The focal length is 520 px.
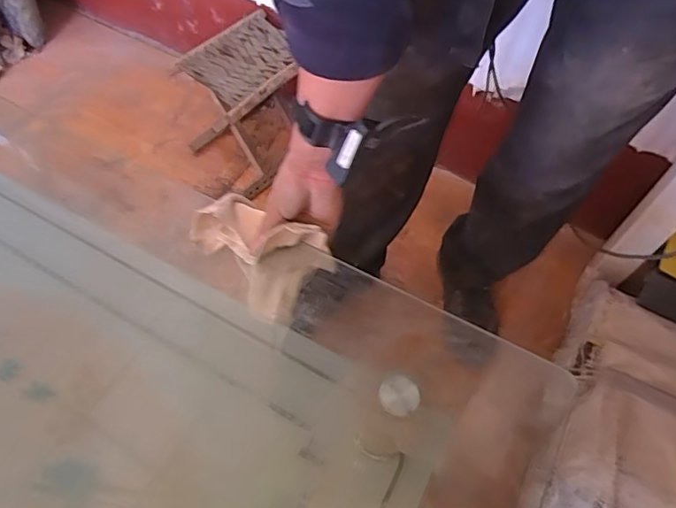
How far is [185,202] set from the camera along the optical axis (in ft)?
3.865

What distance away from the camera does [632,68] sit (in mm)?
526

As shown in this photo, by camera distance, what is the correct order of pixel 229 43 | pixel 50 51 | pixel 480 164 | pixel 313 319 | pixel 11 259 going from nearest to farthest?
pixel 313 319 → pixel 11 259 → pixel 229 43 → pixel 480 164 → pixel 50 51

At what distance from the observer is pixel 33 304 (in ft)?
3.118

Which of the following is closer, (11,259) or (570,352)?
(570,352)

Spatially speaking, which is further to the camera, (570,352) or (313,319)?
(570,352)

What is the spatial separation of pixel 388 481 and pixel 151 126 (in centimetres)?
107.4

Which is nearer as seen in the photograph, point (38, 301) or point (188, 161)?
point (38, 301)

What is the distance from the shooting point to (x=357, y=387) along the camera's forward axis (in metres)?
0.521

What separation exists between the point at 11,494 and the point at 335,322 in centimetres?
69.1

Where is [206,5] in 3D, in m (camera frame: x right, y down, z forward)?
(-0.319, -0.602, 1.223)

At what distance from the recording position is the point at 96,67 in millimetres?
1425

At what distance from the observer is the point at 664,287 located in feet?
3.035

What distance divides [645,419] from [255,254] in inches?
23.17

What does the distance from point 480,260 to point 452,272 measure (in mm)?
100

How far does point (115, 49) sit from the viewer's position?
1463 millimetres

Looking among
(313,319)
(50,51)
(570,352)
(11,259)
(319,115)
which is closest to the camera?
(319,115)

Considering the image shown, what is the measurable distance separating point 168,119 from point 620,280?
1.100 m

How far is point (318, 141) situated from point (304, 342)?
1.865ft

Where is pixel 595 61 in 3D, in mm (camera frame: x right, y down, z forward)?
(260, -196, 540)

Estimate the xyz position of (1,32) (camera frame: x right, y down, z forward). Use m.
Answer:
(-0.928, -0.611, 1.356)

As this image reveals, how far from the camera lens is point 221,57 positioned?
103.9 centimetres

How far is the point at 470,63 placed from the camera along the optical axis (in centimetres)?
54.8
